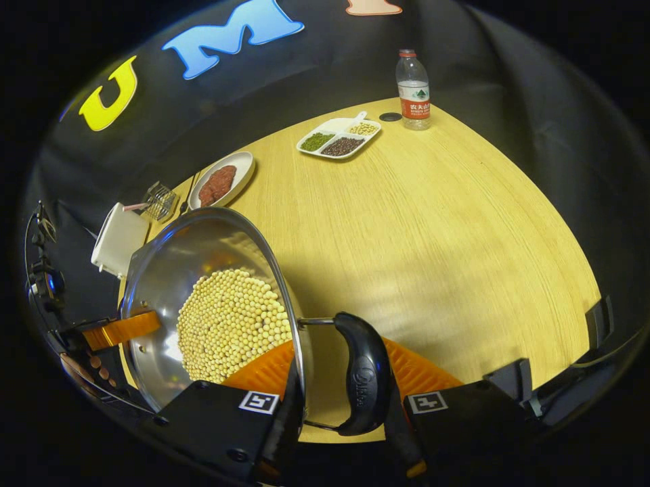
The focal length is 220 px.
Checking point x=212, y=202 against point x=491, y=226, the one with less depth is point x=491, y=226.
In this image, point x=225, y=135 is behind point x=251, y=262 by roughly 33.4 cm.
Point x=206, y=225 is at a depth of 17.4 cm.
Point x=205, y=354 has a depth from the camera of 17.4 cm.
